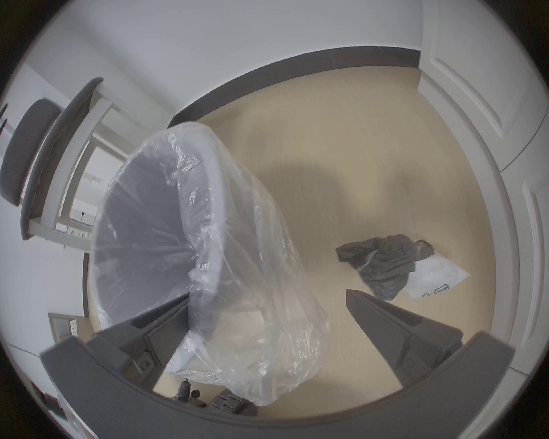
Distance from camera: which is greater, pixel <385, 255> or pixel <302, 157>?
a: pixel <302, 157> b: pixel <385, 255>
Answer:
a: pixel <302, 157>
Is the distance from the camera to pixel <239, 93> smaller than the distance from the camera to pixel <340, 207>?
a: Yes b: No
Answer:
b: No
Assess if pixel <216, 106> is at a larger distance from the camera than pixel <265, 99>.
a: No b: Yes
Answer:
b: Yes
distance from camera to pixel <371, 302>?
a: 1.3in b: 2.6in c: 0.7in
Answer:
b: 2.6in
dist pixel <302, 157> to pixel <265, 99>?
a: 71.5in b: 14.3in c: 24.5in d: 41.8in
Answer:
b: 14.3in
